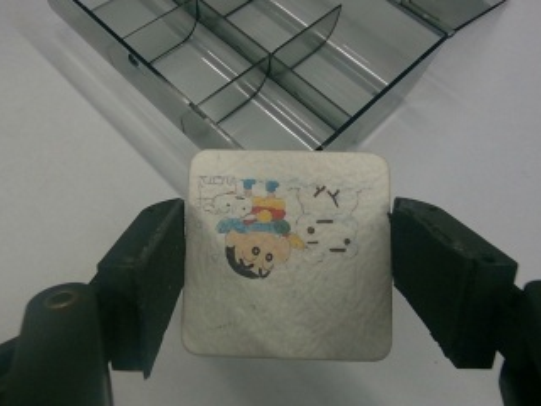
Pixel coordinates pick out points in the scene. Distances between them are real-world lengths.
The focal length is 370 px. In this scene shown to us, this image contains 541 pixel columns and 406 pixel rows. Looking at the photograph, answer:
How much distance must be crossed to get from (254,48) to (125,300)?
194mm

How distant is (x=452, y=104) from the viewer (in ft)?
0.736

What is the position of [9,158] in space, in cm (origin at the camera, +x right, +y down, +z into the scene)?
(-13.4, -2.3, 18.2)

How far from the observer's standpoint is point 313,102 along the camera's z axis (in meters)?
0.213

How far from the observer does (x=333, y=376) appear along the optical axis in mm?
157

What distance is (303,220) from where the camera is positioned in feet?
0.313

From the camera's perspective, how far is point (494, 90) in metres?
0.232

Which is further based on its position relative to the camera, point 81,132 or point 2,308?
point 81,132

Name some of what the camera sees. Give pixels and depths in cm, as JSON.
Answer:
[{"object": "white table", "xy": [2, 170], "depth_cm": 18.0}, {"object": "small square card", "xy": [288, 254], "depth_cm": 9.4}, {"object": "box", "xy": [271, 70], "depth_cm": 21.0}]

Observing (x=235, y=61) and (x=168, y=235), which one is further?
(x=235, y=61)

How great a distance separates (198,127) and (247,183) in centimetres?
7.7

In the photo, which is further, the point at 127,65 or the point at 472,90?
the point at 472,90

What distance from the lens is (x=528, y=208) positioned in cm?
20.0

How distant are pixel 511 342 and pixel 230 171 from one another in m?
0.070

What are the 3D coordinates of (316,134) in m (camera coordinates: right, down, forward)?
(0.025, -0.038, 0.205)

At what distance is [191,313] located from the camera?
3.64 inches

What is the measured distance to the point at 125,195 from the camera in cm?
18.1
